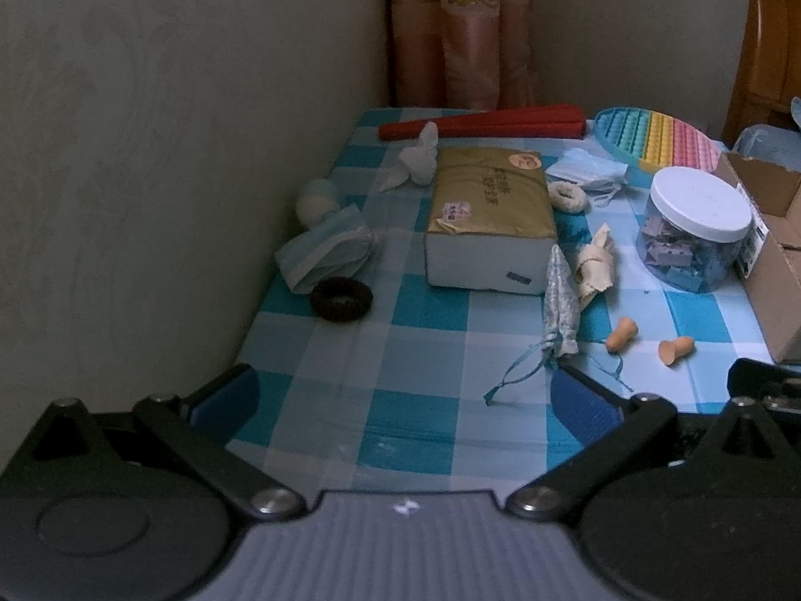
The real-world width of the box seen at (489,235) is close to nine centimetres.
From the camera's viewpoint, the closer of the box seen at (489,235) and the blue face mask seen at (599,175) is the box.
